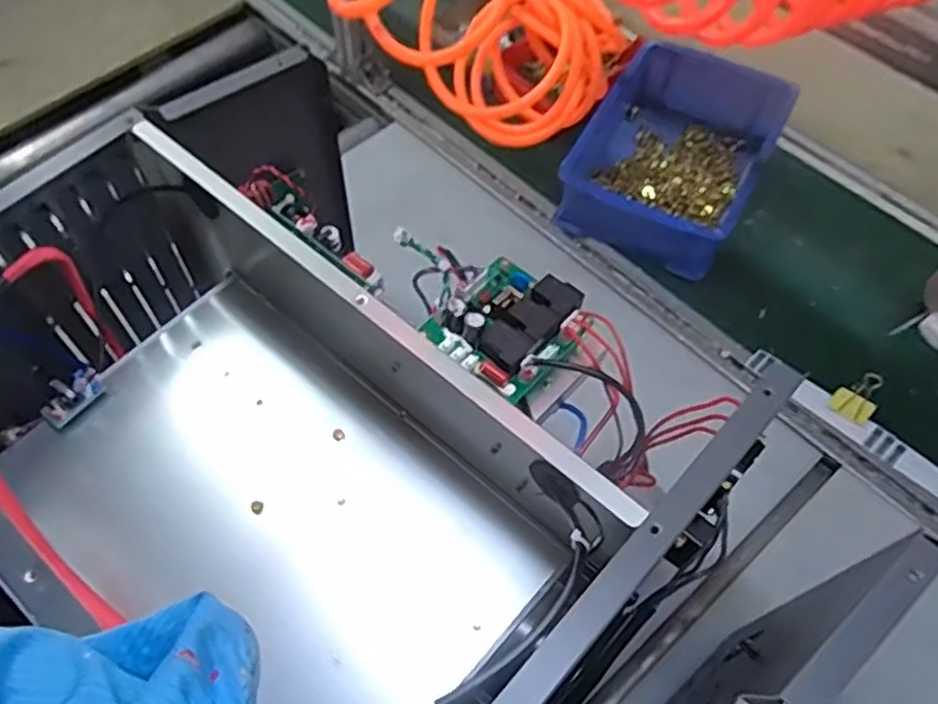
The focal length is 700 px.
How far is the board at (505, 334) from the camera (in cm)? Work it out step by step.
Edge pixels: (405, 240), (584, 302)
Physical size ≈ 13.7 cm
Size in the image = √((584 - 405)² + (302 - 240)²) = 189 px
Distance from the camera = focal length × physical size / size in the image = 700 × 13.7 / 189 = 50.7 cm
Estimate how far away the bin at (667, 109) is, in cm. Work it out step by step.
Edge pixels: (718, 56), (620, 249)
Physical size ≈ 27.8 cm
Size in the image = √((718 - 620)² + (249 - 56)²) = 216 px
Distance from the camera = focal length × physical size / size in the image = 700 × 27.8 / 216 = 90.1 cm
